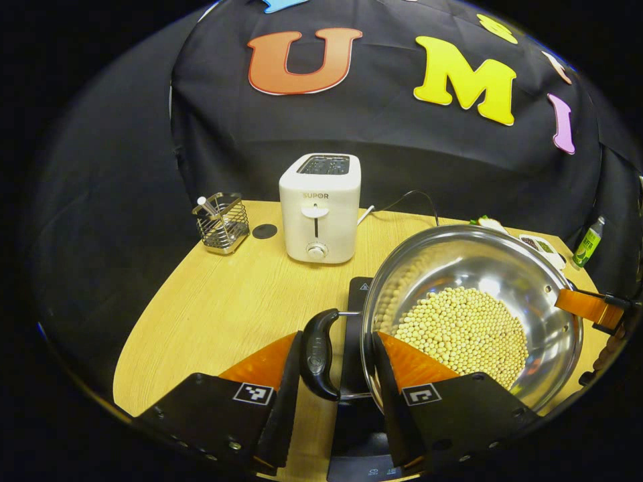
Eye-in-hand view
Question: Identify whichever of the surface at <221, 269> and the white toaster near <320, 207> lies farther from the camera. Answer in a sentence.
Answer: Seen from the camera, of the surface at <221, 269> and the white toaster near <320, 207> the further one is the surface at <221, 269>.

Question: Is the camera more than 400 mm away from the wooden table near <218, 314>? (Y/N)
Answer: N

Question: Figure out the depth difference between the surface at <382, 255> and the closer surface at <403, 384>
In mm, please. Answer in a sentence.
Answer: Relative to the surface at <403, 384>, the surface at <382, 255> is further back by 305 mm.

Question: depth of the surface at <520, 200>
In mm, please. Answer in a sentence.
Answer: The camera depth at the surface at <520, 200> is 477 mm.

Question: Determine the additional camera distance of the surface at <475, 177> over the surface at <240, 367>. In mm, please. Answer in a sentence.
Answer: The surface at <475, 177> sits deeper in the scene than the surface at <240, 367>, by 404 mm.

